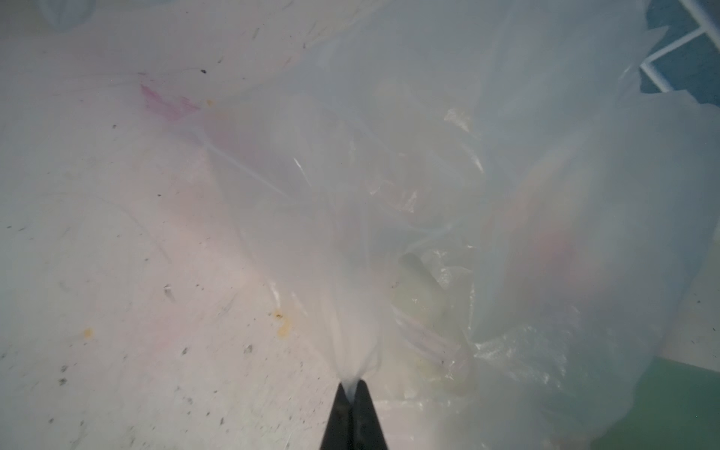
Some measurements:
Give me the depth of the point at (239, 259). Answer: Around 161mm.
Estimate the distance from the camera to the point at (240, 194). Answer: Around 164mm.
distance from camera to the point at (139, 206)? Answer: Around 150mm.
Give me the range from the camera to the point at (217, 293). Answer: Around 157mm.
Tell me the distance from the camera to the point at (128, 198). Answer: Around 149mm.
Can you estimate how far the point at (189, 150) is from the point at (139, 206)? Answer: Around 42mm.
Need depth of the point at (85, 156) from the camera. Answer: Around 145mm.
